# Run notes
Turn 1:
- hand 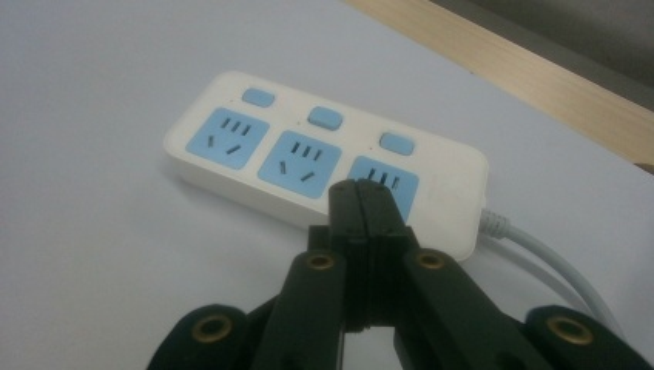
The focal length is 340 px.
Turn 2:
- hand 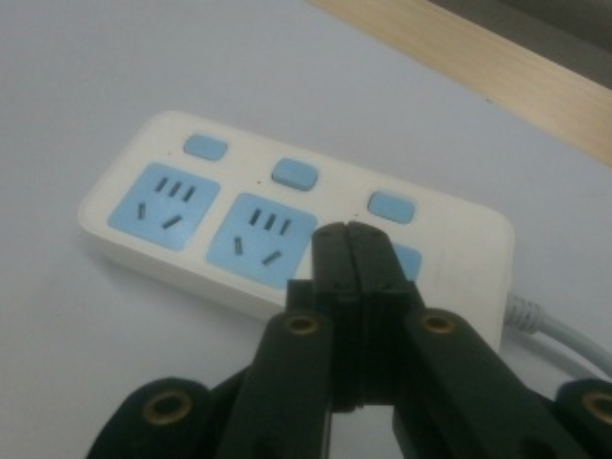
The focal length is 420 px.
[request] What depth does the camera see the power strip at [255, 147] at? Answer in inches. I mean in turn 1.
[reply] Approx. 6.9 inches.
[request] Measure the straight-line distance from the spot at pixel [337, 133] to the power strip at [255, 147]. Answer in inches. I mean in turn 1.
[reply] Approx. 1.8 inches.
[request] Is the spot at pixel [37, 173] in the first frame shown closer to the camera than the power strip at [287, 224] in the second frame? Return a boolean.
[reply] False
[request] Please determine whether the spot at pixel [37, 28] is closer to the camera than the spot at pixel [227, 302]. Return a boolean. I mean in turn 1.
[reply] False
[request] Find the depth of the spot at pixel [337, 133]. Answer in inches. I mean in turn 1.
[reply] Approx. 7.3 inches.
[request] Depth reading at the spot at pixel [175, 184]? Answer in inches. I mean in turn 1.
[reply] Approx. 7.7 inches.
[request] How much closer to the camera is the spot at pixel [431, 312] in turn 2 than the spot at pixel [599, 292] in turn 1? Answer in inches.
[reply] 3.9 inches.
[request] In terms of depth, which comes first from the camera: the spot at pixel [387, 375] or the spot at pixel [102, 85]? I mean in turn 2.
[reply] The spot at pixel [387, 375].
